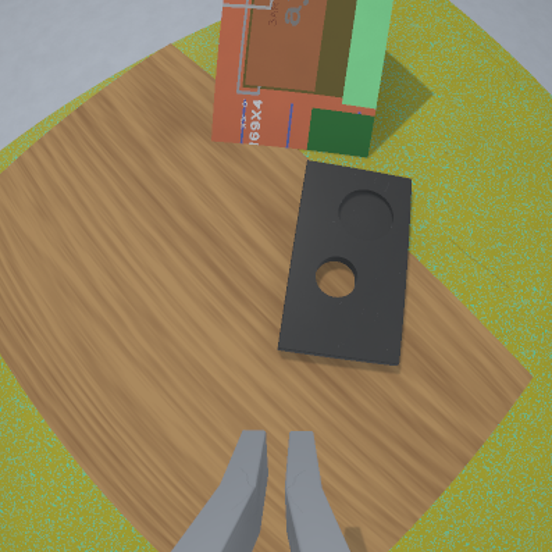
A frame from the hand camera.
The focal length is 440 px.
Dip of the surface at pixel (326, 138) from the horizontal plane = 45 deg
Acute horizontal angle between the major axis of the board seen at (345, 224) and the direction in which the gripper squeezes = 83 deg
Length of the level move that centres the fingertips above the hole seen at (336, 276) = 0.087 m
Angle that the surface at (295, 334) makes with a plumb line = 90 deg
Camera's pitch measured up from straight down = 16 deg
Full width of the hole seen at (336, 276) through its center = 0.022 m
